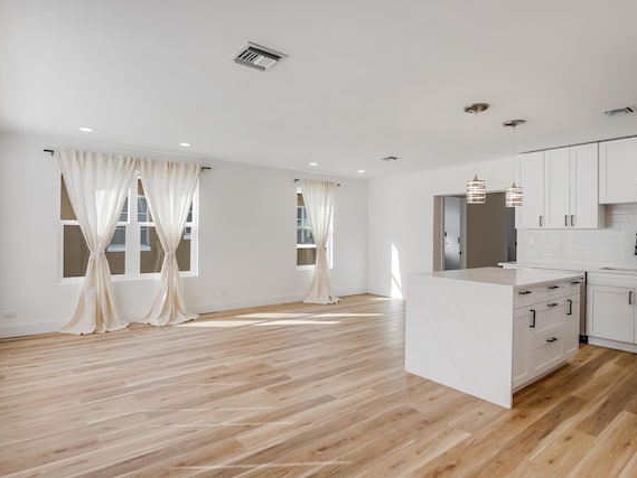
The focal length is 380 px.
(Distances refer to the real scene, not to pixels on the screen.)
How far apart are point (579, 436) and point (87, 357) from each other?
4.36m

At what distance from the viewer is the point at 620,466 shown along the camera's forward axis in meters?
2.22

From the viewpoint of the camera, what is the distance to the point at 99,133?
462cm

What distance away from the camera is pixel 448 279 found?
331 cm

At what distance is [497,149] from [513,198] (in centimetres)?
168

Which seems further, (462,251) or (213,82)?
(462,251)

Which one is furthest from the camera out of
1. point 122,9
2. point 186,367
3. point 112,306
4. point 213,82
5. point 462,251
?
point 462,251

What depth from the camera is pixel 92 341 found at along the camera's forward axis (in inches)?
176

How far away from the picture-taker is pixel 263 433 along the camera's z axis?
2512 millimetres

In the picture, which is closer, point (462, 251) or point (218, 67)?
point (218, 67)

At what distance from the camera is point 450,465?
220 cm

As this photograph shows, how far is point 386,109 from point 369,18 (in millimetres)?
1559

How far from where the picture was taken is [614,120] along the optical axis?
12.9ft

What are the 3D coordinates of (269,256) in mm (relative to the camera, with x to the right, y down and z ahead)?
(-886, 322, 6822)

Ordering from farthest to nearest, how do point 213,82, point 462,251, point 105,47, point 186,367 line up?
point 462,251
point 186,367
point 213,82
point 105,47

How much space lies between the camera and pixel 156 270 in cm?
571

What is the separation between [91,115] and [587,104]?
15.8ft

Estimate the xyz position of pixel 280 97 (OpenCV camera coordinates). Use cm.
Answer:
(-34, -126, 339)

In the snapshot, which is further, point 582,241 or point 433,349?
point 582,241

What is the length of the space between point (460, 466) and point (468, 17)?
254 centimetres

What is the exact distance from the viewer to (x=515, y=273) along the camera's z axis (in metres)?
3.72

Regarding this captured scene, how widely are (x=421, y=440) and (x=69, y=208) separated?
16.5 ft

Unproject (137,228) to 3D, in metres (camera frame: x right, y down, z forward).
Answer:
(-2.64, -0.15, 5.50)
